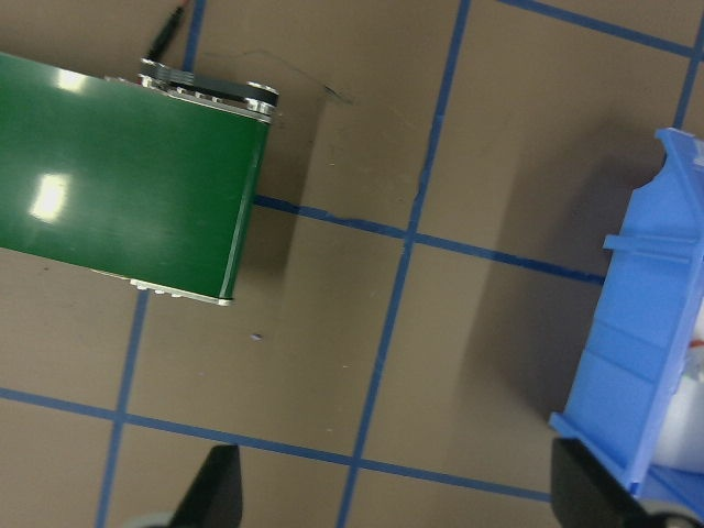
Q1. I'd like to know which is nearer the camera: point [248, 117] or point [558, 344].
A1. Point [248, 117]

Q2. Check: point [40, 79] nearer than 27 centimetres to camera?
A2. No

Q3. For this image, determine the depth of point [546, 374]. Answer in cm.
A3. 51.6 centimetres

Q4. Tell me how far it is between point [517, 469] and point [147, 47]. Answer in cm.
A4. 54.5 centimetres

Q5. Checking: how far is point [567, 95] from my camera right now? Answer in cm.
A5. 48.6 centimetres

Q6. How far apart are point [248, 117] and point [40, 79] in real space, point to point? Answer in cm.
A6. 16.4 centimetres

